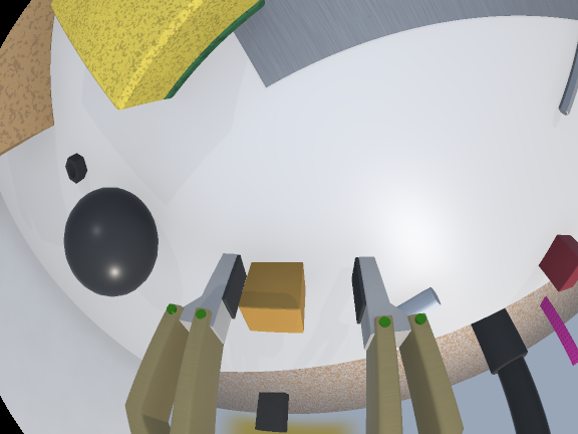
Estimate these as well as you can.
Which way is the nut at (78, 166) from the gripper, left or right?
left

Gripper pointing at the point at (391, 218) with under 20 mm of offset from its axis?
Nope.

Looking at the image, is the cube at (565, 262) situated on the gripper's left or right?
right

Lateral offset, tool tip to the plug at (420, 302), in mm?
79 right

